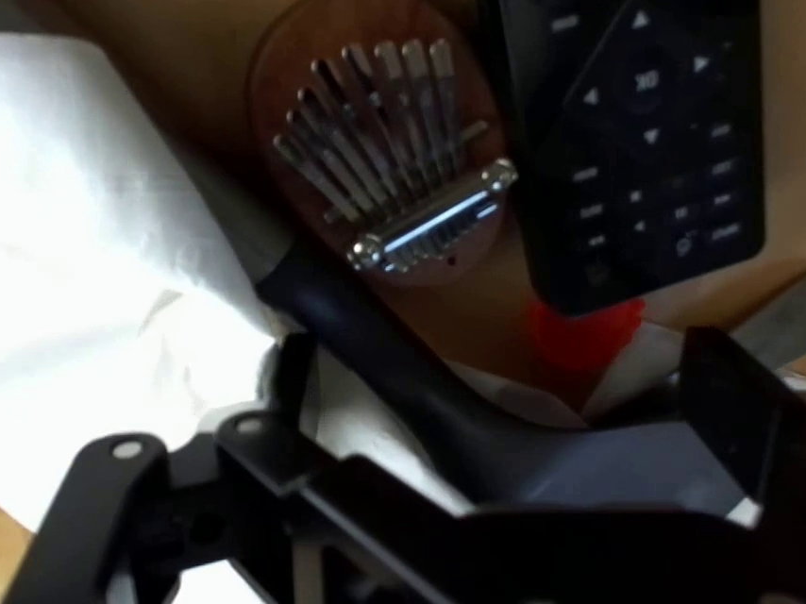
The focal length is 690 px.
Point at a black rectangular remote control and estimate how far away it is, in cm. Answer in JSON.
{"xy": [618, 3], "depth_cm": 13.8}
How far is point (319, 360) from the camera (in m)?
0.152
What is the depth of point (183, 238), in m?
0.127
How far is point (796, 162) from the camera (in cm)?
18.9
